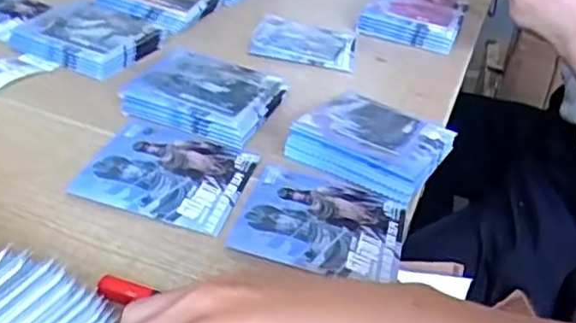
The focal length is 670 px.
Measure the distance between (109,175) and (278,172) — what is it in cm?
15.7

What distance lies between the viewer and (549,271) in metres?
0.855

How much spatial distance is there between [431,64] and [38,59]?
53.8 centimetres

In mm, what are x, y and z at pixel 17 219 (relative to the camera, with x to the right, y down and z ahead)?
(-217, 46, 533)

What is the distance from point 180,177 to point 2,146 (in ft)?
0.574

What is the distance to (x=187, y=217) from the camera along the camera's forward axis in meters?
0.555

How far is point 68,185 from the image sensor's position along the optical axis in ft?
1.852

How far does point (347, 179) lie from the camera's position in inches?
24.77

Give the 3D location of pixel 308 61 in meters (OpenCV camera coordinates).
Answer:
(0.028, -0.134, 0.896)

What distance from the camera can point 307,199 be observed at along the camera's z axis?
0.593 meters

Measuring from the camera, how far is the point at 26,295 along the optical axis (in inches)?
15.06

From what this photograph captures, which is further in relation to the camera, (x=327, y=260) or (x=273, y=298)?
(x=327, y=260)

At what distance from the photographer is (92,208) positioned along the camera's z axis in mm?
549

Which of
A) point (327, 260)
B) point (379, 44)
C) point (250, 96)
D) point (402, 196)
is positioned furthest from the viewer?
point (379, 44)

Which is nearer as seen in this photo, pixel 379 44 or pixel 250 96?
pixel 250 96

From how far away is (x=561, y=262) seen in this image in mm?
854

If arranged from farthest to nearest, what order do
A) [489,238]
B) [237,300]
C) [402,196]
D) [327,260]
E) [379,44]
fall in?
[379,44], [489,238], [402,196], [327,260], [237,300]

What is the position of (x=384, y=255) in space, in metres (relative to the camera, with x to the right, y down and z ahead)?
(0.078, 0.076, 0.540)

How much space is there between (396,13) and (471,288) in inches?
17.33

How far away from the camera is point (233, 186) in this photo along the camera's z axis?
605 millimetres

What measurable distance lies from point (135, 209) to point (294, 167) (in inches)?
6.39

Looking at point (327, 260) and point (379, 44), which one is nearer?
point (327, 260)

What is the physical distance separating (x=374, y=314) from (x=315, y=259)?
9.61 inches
